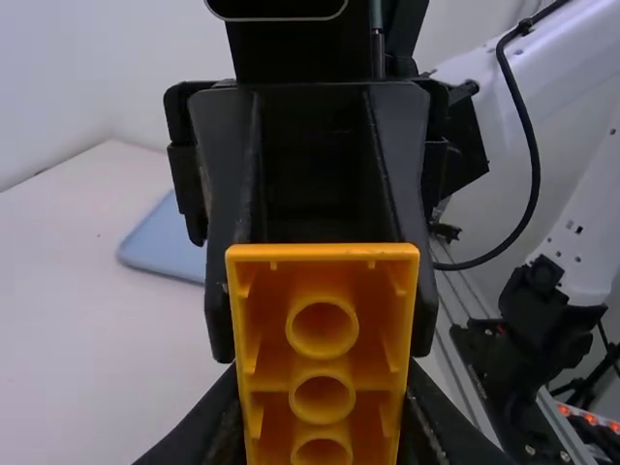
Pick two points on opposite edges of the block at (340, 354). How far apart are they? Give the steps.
Real size ≈ 3.2 cm
Edge pixels: (235, 354), (409, 354)
Size in the image = 409 - 235 = 174 px
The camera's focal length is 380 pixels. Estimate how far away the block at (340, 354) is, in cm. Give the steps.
Depth = focal length * real size / size in the image = 380 * 3.2 / 174 = 7.0 cm
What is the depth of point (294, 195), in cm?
13.9
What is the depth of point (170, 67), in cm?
76.9
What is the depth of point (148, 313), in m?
0.442
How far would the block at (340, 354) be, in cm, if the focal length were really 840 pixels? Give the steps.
Depth = focal length * real size / size in the image = 840 * 3.2 / 174 = 15.4 cm
